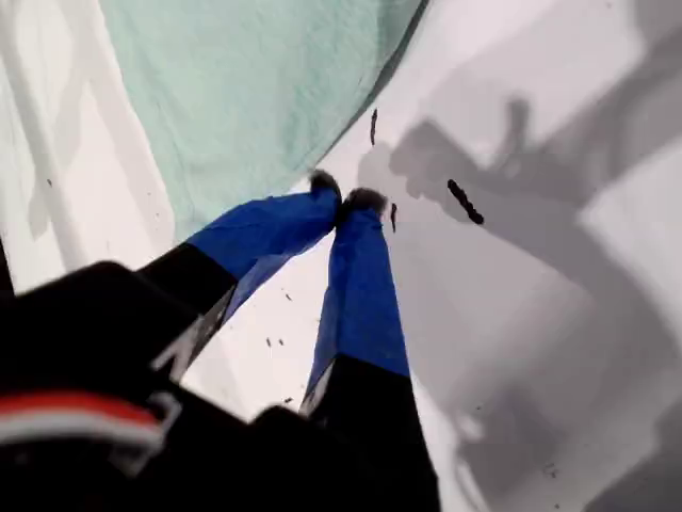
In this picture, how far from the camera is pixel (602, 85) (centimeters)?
Its depth is about 12.1 centimeters.

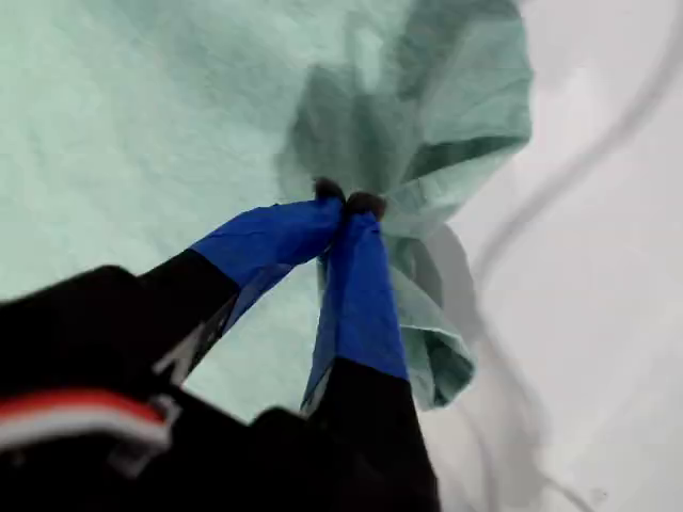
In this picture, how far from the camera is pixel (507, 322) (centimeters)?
Its depth is about 23.9 centimeters.

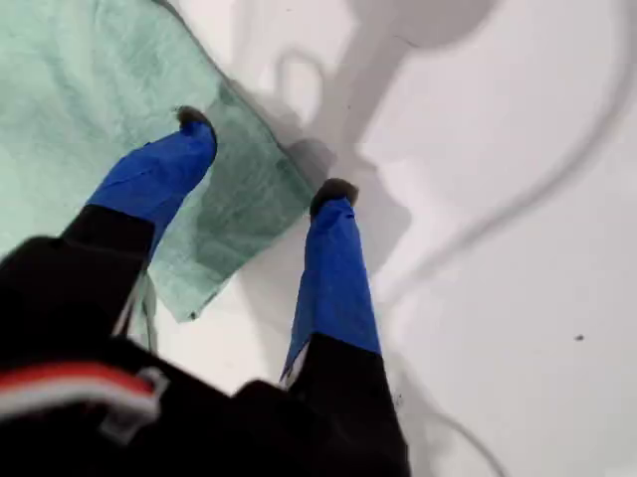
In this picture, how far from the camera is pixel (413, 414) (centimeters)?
Its depth is about 23.7 centimeters.

